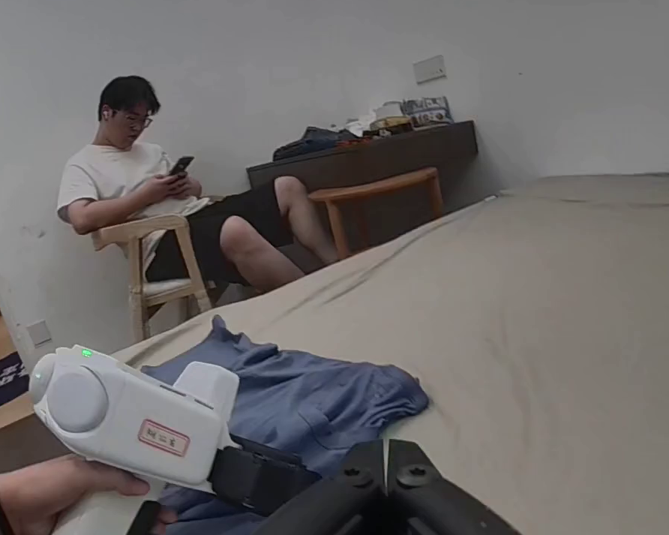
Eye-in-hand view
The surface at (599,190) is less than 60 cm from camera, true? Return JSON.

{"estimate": false}

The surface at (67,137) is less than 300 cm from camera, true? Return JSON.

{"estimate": true}

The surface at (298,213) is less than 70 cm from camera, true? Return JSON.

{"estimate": false}

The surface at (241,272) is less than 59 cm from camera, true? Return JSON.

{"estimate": false}

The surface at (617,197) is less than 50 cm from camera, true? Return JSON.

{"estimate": false}

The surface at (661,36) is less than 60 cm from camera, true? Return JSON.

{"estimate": false}

